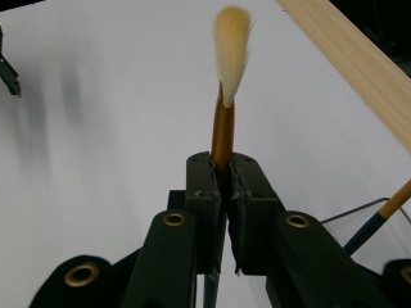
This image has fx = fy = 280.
**From where this photo was taken, how far away is the brush seen at (226, 96)?**
0.094m

**Work out whether the point at (140, 122) or the point at (11, 76) is the more distant one.**
The point at (140, 122)

**At what distance from the camera does the point at (29, 179) appear?**
0.306m

**How far does the camera sit from the point at (236, 234)?**
0.084m

**Tell me by how much the point at (199, 60) is farther from the camera than the point at (76, 220).**
0.105m

**If I drew a straight line from the point at (140, 122) to the brush seen at (226, 96), how long would it be?**
0.261m

**Can you tell how far the point at (131, 162) is from the camera?**
0.313m

